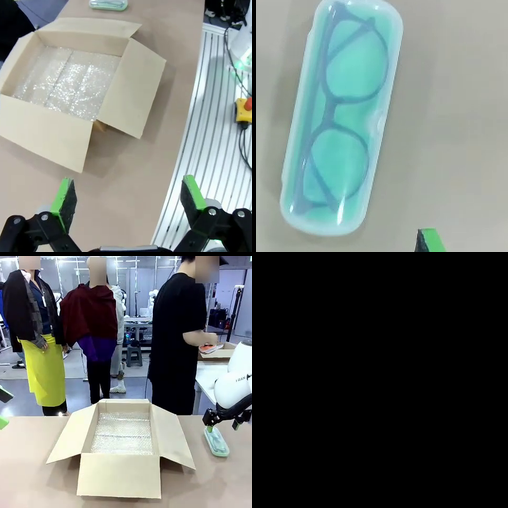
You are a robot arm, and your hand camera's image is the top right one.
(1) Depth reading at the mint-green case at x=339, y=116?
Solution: roughly 22.2 cm
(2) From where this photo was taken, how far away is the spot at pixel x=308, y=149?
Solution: roughly 22.0 cm
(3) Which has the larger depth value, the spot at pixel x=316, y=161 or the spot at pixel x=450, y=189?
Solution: the spot at pixel x=450, y=189
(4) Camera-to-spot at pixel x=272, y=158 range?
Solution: roughly 23.7 cm
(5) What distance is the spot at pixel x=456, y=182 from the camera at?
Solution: roughly 27.4 cm
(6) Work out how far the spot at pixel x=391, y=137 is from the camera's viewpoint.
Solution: roughly 25.6 cm
